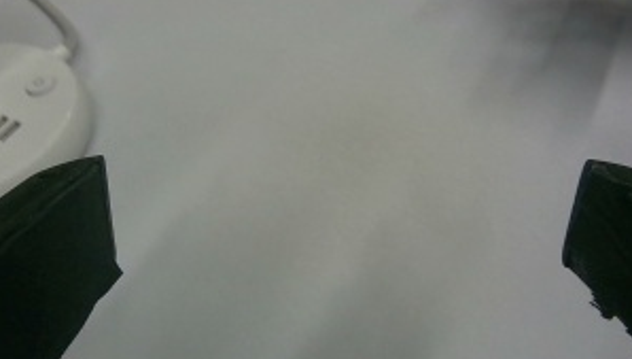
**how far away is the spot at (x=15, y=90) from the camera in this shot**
About 24.3 centimetres.

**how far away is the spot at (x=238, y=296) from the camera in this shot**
About 21.6 centimetres.

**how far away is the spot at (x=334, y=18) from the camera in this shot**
About 33.8 centimetres.

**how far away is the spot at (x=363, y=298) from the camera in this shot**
About 21.9 centimetres.

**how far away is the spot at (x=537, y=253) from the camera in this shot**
About 23.7 centimetres.

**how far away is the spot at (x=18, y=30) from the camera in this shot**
About 31.6 centimetres.

